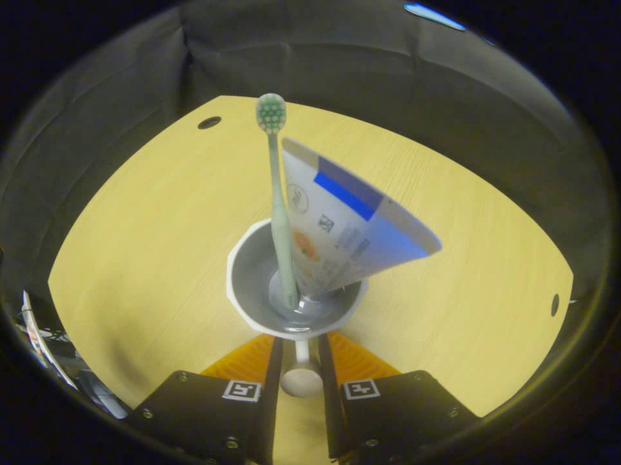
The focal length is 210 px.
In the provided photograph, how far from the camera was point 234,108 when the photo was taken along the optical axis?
0.441m

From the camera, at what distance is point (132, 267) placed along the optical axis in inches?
8.93

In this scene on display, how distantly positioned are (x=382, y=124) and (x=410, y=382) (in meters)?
0.460

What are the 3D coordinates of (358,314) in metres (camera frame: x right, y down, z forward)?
(0.049, 0.092, 0.196)

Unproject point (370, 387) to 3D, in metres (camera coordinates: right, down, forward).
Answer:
(0.028, 0.074, 0.065)

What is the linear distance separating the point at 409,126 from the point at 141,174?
55.5 centimetres

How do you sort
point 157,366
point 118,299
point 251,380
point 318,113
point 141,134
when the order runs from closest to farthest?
point 251,380, point 157,366, point 118,299, point 318,113, point 141,134

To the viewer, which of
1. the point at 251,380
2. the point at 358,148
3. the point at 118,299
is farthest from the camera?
the point at 358,148

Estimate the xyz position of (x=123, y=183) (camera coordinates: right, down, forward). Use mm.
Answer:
(-412, -144, 329)

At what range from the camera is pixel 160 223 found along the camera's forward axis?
0.862ft

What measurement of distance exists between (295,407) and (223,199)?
0.306 metres

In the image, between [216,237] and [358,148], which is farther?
[358,148]

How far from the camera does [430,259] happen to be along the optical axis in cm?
22.2

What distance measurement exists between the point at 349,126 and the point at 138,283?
0.468 meters

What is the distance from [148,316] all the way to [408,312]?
1.029 ft

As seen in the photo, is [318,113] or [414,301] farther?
[318,113]

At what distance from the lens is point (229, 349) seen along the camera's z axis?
180 millimetres

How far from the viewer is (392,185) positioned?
28.2 centimetres

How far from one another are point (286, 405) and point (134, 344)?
22.0 centimetres

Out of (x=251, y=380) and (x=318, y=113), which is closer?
(x=251, y=380)

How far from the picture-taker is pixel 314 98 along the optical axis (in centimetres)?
41.8

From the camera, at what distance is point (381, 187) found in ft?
0.922

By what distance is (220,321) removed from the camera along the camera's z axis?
0.195 meters
